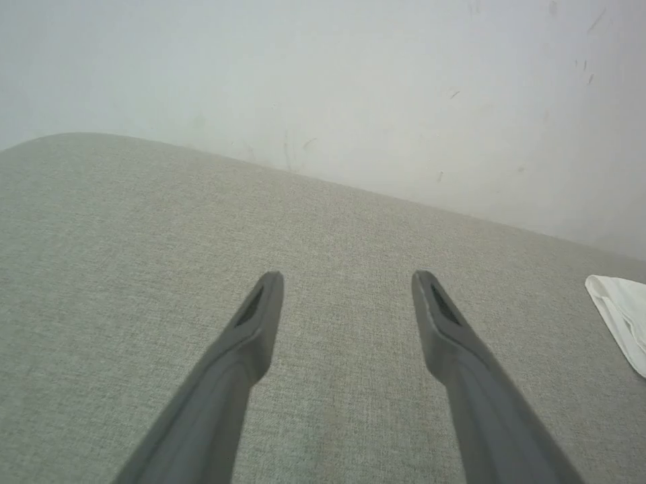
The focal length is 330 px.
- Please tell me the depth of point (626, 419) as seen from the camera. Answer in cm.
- The camera is 19.7 centimetres from point (626, 419).
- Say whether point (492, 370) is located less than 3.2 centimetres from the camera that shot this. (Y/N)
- N
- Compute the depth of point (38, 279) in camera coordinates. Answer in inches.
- It's roughly 8.8 inches from the lens.
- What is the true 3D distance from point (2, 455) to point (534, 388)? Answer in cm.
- Somewhere around 28.6 centimetres.
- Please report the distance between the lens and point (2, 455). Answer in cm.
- Approximately 15.0 centimetres.
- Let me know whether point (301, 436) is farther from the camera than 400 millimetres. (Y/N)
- N
